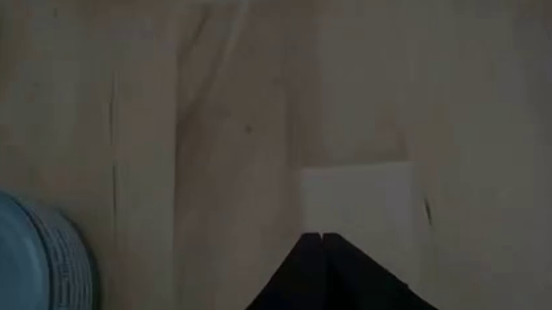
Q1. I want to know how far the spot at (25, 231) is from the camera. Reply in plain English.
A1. The spot at (25, 231) sits 140 mm from the camera.

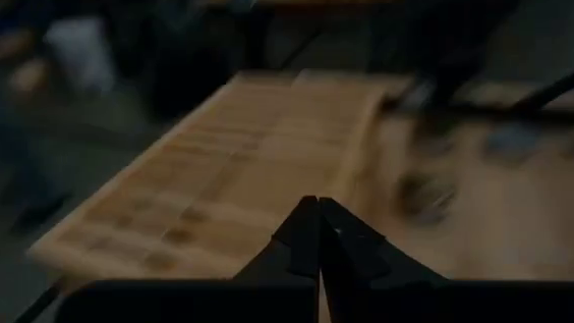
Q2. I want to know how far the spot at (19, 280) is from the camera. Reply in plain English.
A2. The spot at (19, 280) sits 1382 mm from the camera.

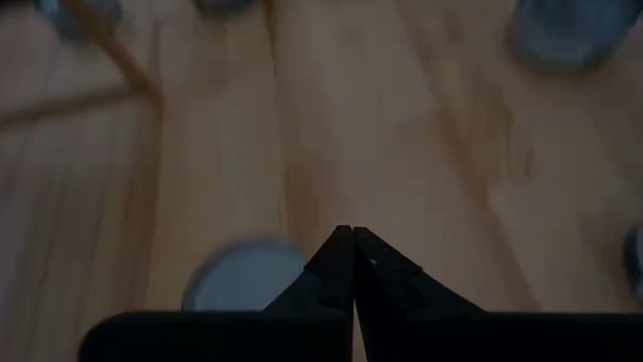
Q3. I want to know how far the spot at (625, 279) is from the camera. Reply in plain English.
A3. The spot at (625, 279) sits 197 mm from the camera.

